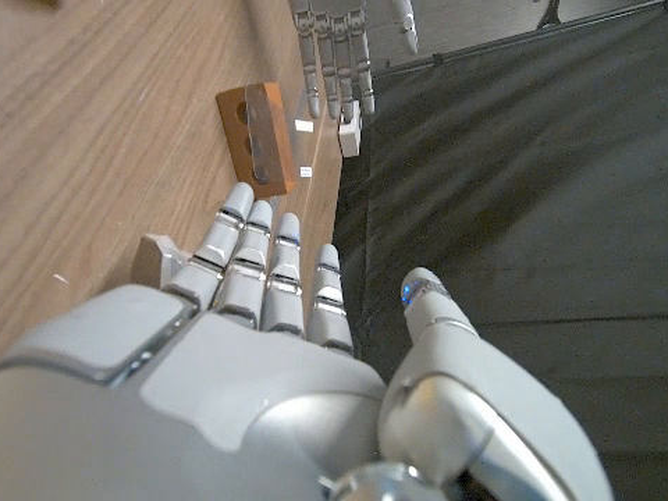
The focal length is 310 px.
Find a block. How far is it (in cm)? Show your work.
Position in the image: (256, 137)
Edge pixels: (229, 148), (288, 134)
Span in the image = sqrt((288 - 229)^2 + (148 - 134)^2) = 61 px
Actual span ≈ 6.3 cm
Depth = focal length * actual span / span in the image = 310 * 6.3 / 61 = 32.0 cm
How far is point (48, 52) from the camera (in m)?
0.162
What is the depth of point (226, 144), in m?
0.318
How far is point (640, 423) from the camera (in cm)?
41.1
